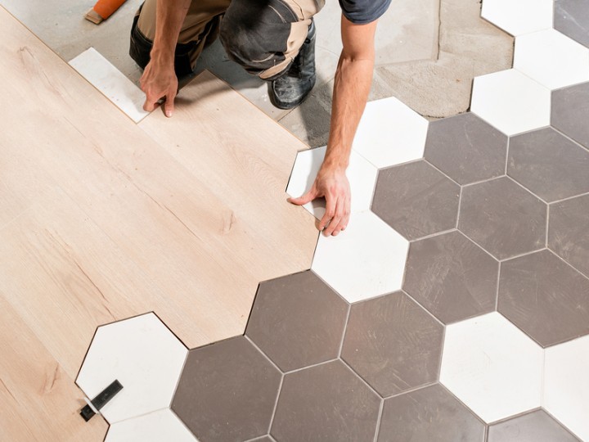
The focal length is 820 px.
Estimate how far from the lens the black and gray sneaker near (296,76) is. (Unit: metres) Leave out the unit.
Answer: 1.89
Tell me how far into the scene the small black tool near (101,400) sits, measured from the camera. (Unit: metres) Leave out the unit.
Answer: 1.60
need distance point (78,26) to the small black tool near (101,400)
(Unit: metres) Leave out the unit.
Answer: 0.95
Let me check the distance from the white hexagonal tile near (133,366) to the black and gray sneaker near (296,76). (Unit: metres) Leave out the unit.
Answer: 0.74
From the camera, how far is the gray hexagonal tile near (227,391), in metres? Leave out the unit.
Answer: 1.62
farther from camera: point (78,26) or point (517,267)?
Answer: point (78,26)
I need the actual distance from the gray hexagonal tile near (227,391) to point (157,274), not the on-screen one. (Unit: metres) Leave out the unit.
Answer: 0.29
